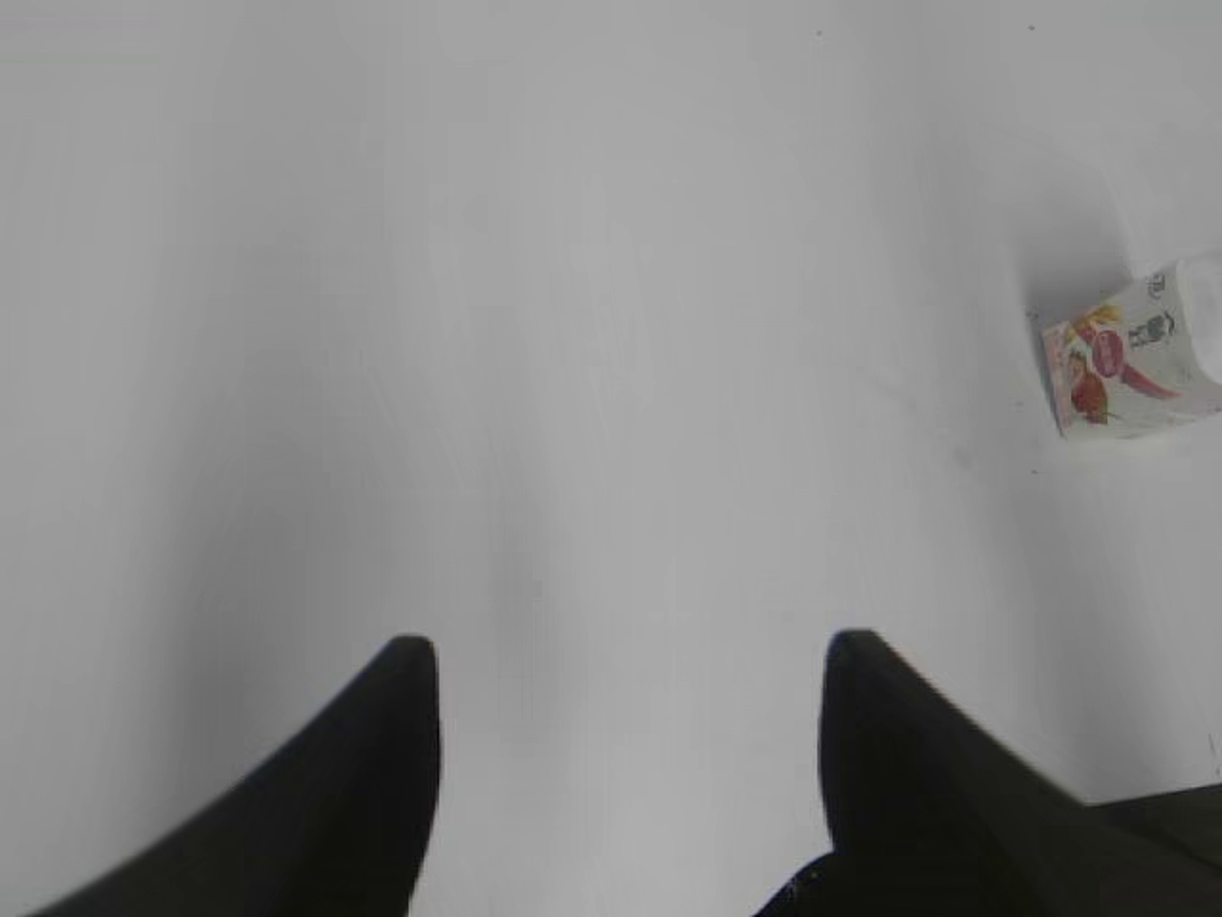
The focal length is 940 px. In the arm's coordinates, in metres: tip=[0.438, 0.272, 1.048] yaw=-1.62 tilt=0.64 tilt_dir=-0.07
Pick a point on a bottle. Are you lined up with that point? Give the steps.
Bottle: pixel (1135, 363)
Going straight down, the gripper lands at: (607, 697)
Gap right in the image ~ 0.206 m
Gap up in the image ~ 0.127 m
Image right, in the arm's axes = (cos(yaw), sin(yaw)) = (cos(-1.62), sin(-1.62)) = (-0.049, -0.999)
Image up, in the arm's axes = (-sin(yaw), cos(yaw)) = (0.999, -0.049)
Move = gap right * image right + gap up * image up = 0.206 * (-0.049, -0.999) + 0.127 * (0.999, -0.049) = (0.117, -0.212) m
New position = tip + move = (0.438, 0.272) + (0.117, -0.212) = (0.555, 0.060) m
Length of the move = sqrt(0.117**2 + (-0.212)**2) = 0.242 m
Lined up (within 0.02 m)? 0.242 >= 0.02, so no
